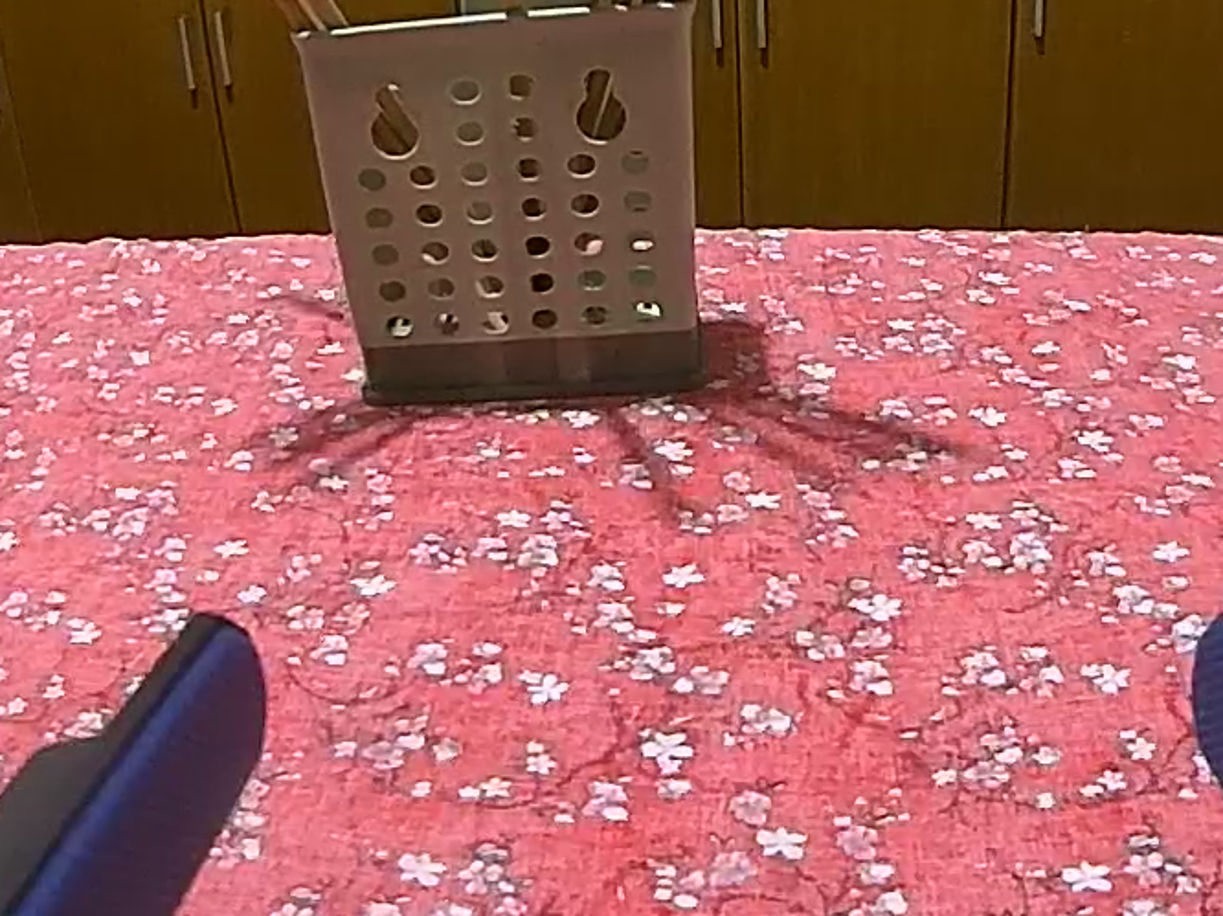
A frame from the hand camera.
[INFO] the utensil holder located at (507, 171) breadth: 12.8cm
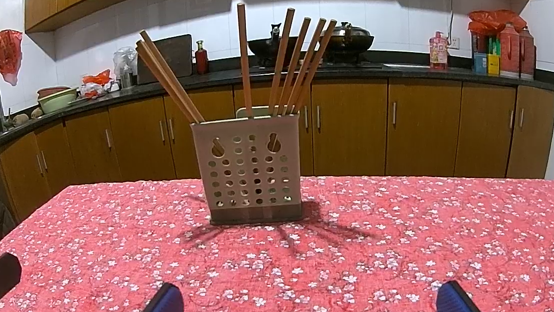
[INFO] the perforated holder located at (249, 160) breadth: 12.8cm
